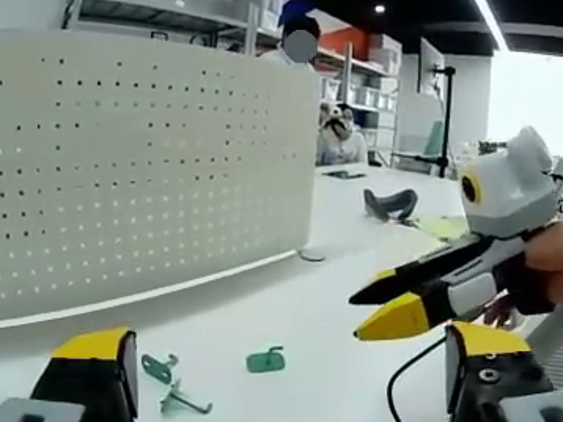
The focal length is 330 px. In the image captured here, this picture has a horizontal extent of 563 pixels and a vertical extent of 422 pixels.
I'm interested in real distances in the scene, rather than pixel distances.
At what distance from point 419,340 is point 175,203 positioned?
401mm

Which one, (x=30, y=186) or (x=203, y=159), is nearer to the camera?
(x=30, y=186)

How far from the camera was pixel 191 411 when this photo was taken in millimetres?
281

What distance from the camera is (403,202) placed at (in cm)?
98.2

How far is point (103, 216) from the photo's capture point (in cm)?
39.7

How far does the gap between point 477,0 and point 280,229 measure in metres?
3.784

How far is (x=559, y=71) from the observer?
370.1 centimetres

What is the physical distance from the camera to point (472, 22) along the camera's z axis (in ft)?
13.267

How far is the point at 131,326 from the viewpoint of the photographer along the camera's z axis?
400 millimetres

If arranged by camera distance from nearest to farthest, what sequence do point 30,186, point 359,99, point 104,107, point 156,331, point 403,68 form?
point 30,186, point 104,107, point 156,331, point 359,99, point 403,68

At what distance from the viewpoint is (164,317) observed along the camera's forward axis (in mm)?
435

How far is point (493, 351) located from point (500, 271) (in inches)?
5.49

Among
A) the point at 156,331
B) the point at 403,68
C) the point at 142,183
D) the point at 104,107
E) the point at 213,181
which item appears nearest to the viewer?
the point at 104,107

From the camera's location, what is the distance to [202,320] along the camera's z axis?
1.447ft

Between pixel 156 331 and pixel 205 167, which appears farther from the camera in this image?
pixel 205 167

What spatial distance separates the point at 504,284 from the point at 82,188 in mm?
450

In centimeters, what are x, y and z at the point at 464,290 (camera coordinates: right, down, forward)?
(11.9, 5.5, 19.0)

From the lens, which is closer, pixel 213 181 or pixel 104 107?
pixel 104 107

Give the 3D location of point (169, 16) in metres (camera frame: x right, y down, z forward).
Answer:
(-0.917, -1.532, 2.228)

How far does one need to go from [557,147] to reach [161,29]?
587.9 centimetres

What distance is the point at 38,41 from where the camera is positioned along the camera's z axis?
27.1cm

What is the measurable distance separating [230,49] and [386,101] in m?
2.650

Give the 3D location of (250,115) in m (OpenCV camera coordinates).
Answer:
(-0.051, -0.155, 0.527)
